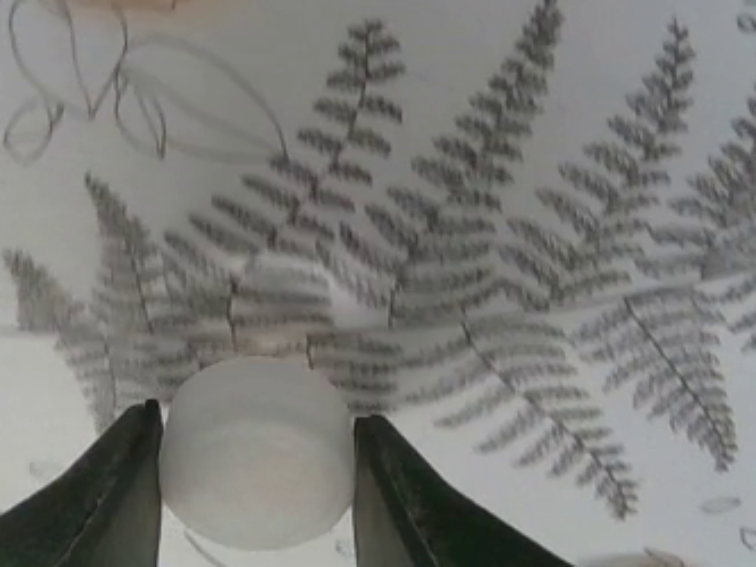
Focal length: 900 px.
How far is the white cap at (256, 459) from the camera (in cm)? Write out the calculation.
Real size ≈ 3.1 cm
Opposite edges: (256, 357), (256, 549)
Size in pixels = 549 - 357 = 192 px
Depth = focal length × real size / size in pixels = 900 × 3.1 / 192 = 14.5 cm
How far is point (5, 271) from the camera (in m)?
0.14
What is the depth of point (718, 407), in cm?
15.0
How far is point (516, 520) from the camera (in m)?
0.17
